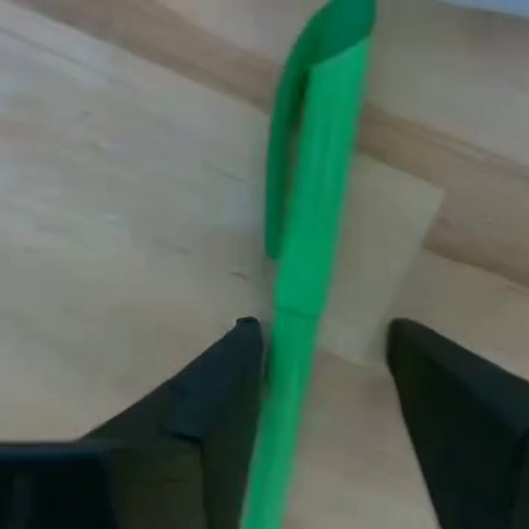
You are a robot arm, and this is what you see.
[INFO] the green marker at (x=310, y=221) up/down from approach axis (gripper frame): Up by 3 centimetres.
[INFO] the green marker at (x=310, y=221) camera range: 9 centimetres.
